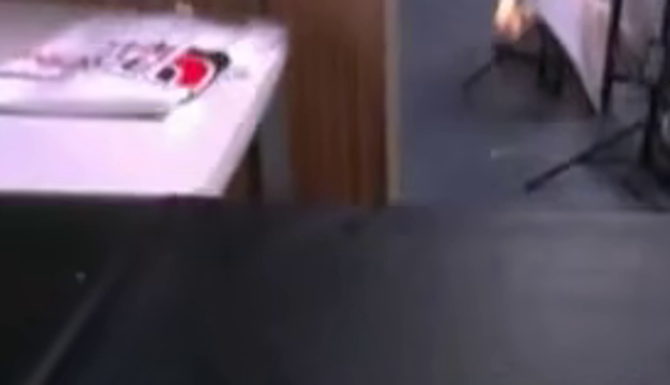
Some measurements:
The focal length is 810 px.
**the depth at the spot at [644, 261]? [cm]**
51.4 cm

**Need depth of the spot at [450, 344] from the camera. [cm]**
43.9 cm

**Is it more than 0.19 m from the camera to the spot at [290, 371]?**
yep

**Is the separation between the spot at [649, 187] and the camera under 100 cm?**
nope

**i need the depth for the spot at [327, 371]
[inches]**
16.7 in

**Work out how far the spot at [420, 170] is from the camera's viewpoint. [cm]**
266.7 cm

